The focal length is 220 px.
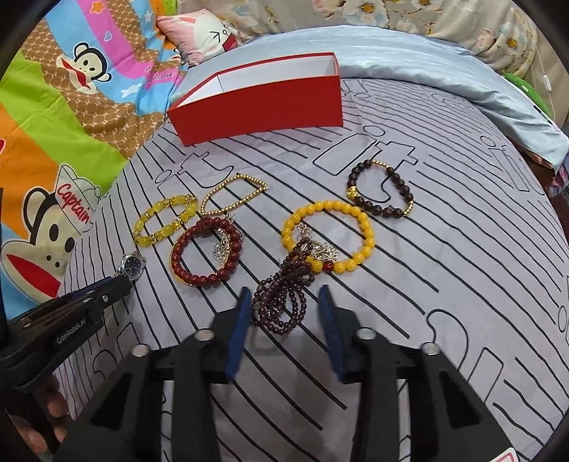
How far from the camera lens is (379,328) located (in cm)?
11.5

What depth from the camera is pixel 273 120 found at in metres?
0.236

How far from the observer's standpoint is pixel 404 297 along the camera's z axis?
0.120m

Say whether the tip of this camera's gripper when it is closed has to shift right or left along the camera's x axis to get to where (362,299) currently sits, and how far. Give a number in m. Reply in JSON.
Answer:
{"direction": "right", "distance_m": 0.047}

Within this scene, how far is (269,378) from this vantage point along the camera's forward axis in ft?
0.364

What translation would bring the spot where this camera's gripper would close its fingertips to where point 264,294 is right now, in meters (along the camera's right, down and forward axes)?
(-0.014, -0.003, 0.002)

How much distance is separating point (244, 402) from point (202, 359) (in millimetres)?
66

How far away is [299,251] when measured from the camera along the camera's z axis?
0.434ft

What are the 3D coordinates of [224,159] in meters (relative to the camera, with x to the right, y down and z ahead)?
(-0.070, -0.091, 0.234)

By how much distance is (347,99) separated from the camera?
27.3 centimetres

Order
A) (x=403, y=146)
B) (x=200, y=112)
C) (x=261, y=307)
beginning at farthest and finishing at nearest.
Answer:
1. (x=200, y=112)
2. (x=403, y=146)
3. (x=261, y=307)

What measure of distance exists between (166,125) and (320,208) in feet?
1.337

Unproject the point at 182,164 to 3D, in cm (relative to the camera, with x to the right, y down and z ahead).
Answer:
(-13.3, -9.7, 25.3)

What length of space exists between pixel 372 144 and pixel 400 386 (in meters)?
0.215

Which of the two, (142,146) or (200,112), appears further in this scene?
(142,146)

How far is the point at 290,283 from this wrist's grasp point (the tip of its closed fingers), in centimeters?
1.2

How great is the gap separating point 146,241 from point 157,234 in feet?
0.057

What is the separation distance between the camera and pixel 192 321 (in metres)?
0.138

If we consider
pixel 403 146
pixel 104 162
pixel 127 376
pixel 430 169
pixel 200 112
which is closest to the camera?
pixel 127 376

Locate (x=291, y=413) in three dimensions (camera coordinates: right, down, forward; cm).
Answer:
(0.3, 9.8, 9.6)

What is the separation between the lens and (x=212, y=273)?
0.148 meters

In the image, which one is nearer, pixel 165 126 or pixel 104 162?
pixel 104 162

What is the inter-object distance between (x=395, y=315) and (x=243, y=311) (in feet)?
0.292

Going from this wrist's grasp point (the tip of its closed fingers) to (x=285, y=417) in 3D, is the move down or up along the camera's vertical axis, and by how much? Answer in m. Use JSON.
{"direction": "down", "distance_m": 0.064}

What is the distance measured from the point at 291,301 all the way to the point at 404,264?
7.9 cm

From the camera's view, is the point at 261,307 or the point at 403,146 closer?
the point at 261,307

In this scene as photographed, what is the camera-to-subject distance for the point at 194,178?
0.228m
